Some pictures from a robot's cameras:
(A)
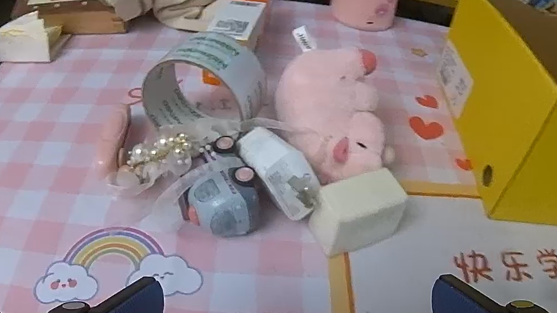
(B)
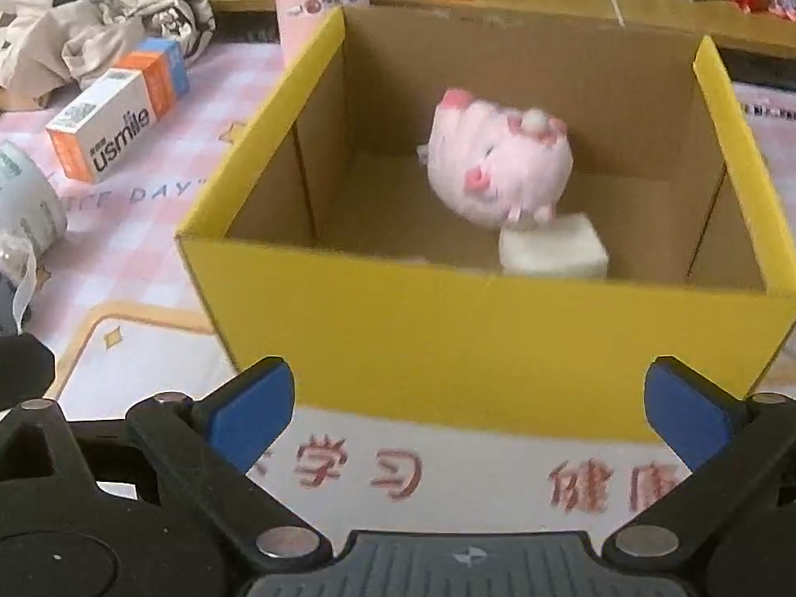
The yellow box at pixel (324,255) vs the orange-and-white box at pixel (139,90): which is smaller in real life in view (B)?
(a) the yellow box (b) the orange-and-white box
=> (b)
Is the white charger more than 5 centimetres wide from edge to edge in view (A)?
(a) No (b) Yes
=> (a)
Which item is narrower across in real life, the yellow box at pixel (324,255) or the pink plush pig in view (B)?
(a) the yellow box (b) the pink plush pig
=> (b)
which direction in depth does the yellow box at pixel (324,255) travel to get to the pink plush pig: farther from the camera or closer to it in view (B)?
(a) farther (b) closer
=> (a)
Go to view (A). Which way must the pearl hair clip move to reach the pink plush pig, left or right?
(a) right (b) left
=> (a)
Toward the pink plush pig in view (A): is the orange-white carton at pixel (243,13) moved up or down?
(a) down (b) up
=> (a)
